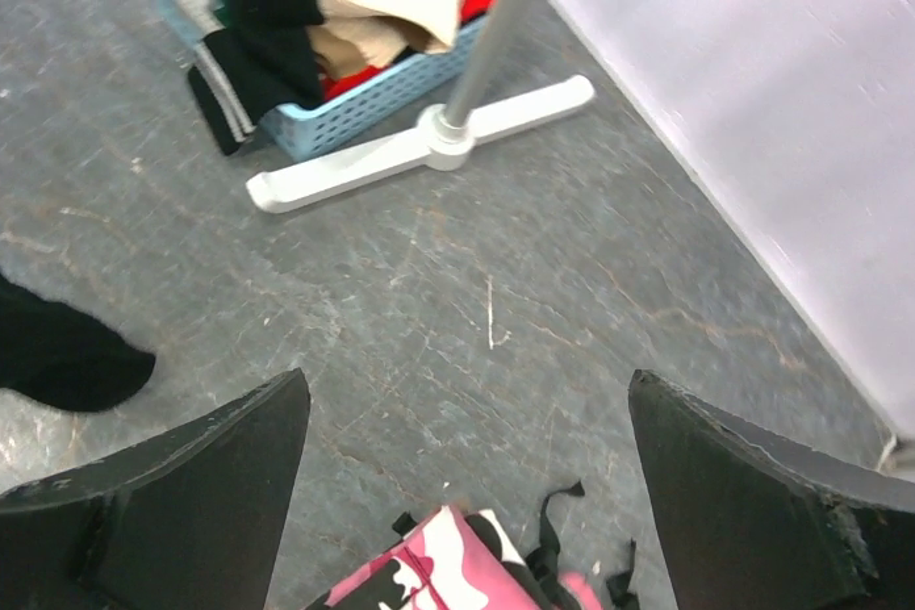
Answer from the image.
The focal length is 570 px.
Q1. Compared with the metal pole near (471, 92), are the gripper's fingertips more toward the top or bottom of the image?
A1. Bottom

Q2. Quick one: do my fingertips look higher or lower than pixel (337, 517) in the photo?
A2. Higher

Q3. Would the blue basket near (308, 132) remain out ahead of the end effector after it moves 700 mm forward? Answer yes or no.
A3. No

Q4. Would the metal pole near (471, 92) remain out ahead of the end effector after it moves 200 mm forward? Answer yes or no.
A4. Yes

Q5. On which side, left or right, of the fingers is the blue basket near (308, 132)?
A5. Left

